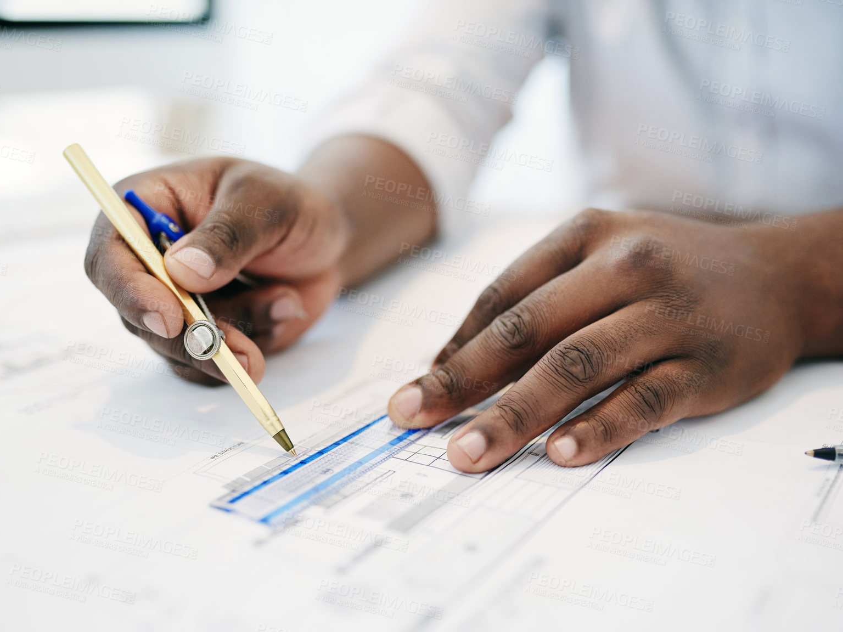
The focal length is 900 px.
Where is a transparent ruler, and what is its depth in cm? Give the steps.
Position in the image: (315, 472)
Edges: (218, 508), (429, 429)
Size in the image = sqrt((429 - 218)^2 + (508 - 429)^2) = 225 px
True size: about 8.0 cm
Distance = focal length * true size / size in the image = 900 * 8.0 / 225 = 32.0 cm
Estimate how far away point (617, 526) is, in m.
0.288
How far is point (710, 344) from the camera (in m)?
0.349
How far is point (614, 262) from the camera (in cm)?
35.9
